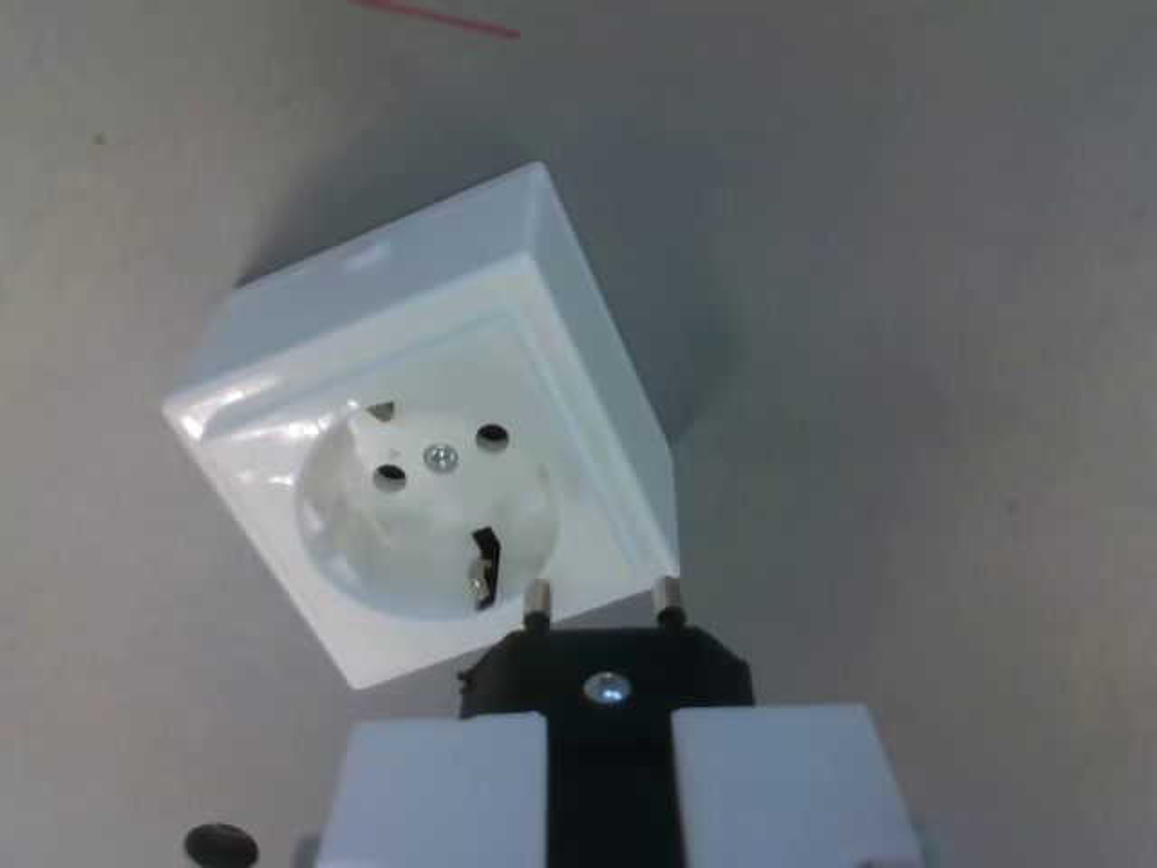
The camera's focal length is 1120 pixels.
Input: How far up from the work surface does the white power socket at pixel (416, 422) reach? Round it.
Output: 5 cm
